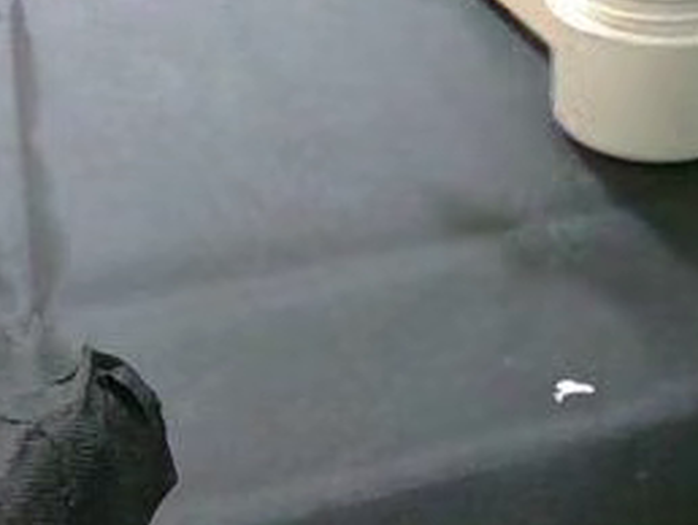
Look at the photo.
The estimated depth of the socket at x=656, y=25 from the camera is 0.26 m.
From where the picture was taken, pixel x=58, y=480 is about 0.08 m away.
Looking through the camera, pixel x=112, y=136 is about 0.31 m away.
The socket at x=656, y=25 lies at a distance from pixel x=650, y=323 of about 0.08 m.
